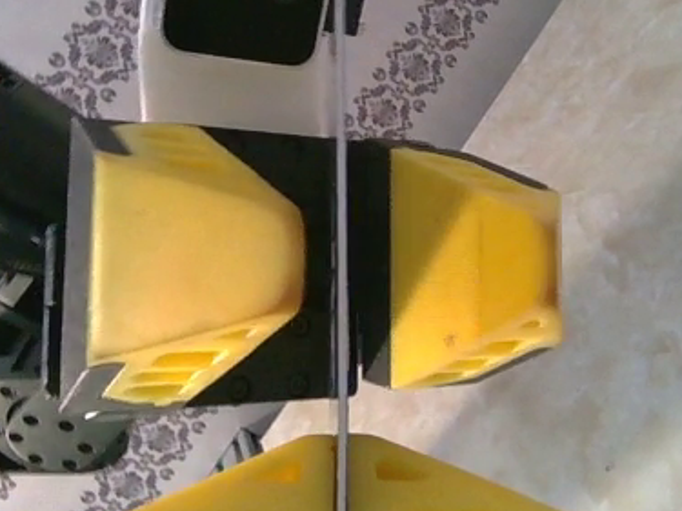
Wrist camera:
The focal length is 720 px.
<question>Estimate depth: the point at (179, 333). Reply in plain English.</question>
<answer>10.1 centimeters, roughly.</answer>
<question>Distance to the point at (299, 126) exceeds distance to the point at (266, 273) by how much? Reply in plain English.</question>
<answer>Roughly 8.5 centimeters farther from the camera.</answer>
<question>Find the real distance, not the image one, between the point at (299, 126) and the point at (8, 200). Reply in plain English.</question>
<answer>Somewhere around 10.2 centimeters.</answer>
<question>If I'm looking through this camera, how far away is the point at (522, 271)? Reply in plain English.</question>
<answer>Looks like 12.3 centimeters.</answer>
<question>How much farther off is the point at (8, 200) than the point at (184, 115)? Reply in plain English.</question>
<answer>Around 4.3 centimeters, I think.</answer>
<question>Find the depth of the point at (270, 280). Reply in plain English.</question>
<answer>Depth: 10.2 centimeters.</answer>
